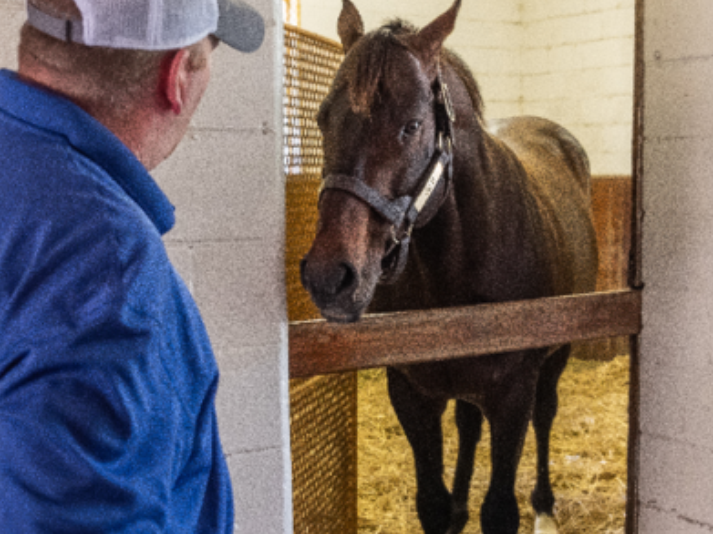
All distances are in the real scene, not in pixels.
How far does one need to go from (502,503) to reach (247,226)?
4.66ft

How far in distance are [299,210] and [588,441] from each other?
290cm

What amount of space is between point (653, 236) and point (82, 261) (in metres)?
1.96

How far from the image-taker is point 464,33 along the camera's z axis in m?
8.06

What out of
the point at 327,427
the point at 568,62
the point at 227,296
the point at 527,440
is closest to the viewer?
the point at 227,296

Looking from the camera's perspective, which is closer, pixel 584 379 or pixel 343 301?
pixel 343 301

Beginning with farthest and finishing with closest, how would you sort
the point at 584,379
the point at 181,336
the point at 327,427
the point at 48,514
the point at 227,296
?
the point at 584,379 > the point at 327,427 > the point at 227,296 > the point at 181,336 > the point at 48,514

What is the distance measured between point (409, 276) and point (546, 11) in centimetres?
596

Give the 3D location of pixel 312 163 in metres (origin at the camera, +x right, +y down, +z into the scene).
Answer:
(-0.12, -0.28, 2.64)

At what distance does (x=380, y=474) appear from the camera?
176 inches

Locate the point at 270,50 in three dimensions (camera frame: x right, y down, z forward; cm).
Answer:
(-15, -38, 176)

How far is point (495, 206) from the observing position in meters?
2.76

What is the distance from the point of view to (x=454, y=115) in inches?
102

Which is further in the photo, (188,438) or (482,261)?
(482,261)

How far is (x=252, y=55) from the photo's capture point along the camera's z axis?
172cm

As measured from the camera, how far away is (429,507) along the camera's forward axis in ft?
9.54

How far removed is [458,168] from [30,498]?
1.99 meters

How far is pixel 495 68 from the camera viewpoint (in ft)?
27.2

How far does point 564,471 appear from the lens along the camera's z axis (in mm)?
4558

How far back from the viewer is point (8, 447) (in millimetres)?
772

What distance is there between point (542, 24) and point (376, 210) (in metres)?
6.55

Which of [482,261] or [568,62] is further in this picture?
[568,62]

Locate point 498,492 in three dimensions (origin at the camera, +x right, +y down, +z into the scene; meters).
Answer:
(0.41, 0.65, 2.80)
